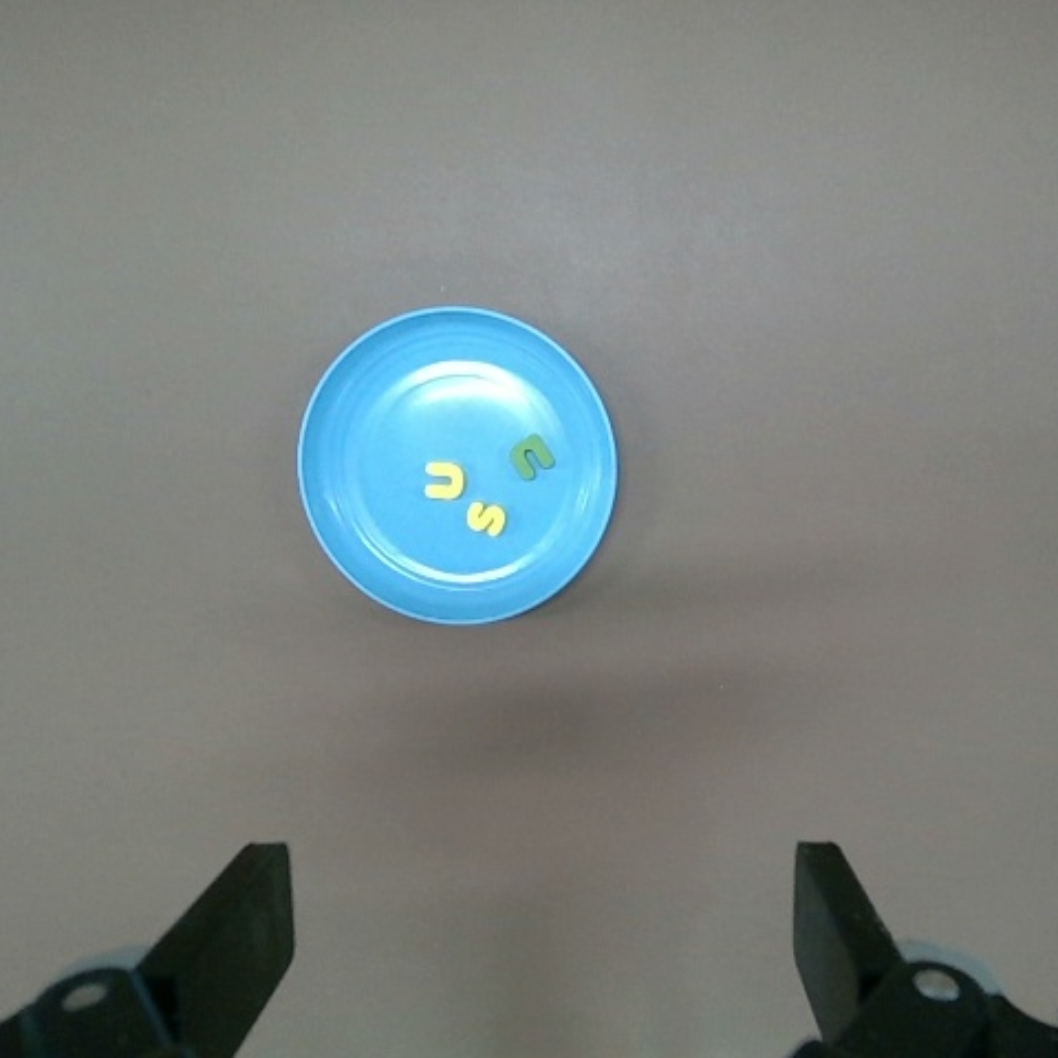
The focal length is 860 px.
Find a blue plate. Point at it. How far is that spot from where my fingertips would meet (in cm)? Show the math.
Where the fingertips would meet: at (546, 861), depth ≈ 16.4 cm
Blue plate: at (457, 452), depth ≈ 54.7 cm
Forward = object depth - fingertip depth = 54.7 - 16.4 = 38.3 cm
Right of the fingertips ≈ -8.1 cm
Down from the fingertips ≈ -11.7 cm
Distance = √(forward² + right² + down²) = √(38.3² + (-8.1)² + (-11.7)²) = 40.9 cm
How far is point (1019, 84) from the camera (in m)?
0.521
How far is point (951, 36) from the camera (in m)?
0.515
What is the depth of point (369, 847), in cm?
59.7
